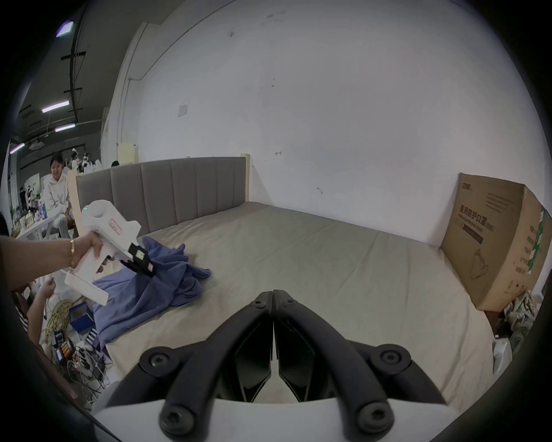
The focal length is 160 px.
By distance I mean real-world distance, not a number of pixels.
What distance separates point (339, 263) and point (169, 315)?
1.866 ft

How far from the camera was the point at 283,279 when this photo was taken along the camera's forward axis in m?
0.481

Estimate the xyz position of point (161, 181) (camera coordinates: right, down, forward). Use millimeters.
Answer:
(-574, -199, 676)

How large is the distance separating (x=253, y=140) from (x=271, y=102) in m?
0.337

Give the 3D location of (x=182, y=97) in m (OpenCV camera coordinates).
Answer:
(-1.197, -1.580, 1.471)

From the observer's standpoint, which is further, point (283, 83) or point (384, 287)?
point (283, 83)

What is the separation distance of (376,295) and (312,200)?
794 millimetres

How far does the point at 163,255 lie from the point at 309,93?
1225 millimetres

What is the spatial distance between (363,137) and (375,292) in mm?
852

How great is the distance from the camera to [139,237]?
0.616 m

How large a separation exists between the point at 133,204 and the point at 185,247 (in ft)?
1.130

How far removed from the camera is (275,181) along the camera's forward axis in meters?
1.202

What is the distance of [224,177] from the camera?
1048 millimetres

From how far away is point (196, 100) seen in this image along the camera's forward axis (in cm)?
137.1

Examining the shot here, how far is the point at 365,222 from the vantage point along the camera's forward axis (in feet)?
3.126

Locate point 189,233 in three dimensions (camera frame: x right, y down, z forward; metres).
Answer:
(-0.421, 0.058, 0.717)

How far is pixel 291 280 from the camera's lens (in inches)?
18.70

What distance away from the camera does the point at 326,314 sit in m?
0.355

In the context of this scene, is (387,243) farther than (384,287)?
Yes

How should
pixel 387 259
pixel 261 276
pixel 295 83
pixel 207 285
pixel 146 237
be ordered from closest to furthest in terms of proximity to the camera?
pixel 207 285
pixel 261 276
pixel 146 237
pixel 387 259
pixel 295 83

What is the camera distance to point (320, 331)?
2.38 inches

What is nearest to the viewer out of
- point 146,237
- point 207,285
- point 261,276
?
point 207,285

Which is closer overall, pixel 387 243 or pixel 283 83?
pixel 387 243
